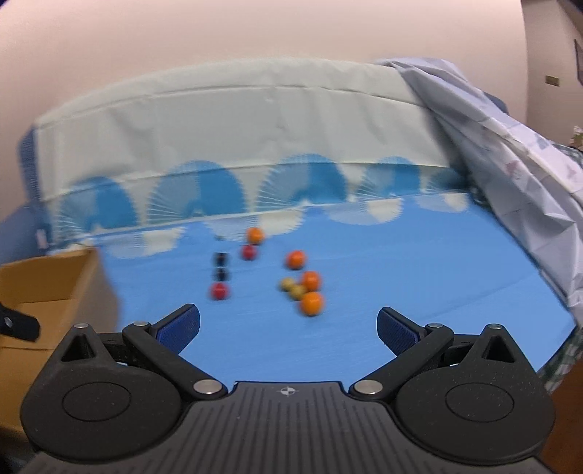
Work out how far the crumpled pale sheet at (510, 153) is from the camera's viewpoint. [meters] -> 0.578 meters
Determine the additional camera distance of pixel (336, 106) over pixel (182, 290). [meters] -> 0.213 meters
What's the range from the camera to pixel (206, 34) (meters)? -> 0.611 meters
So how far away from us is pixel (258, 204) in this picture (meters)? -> 0.729 meters
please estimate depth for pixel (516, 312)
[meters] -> 0.373 meters
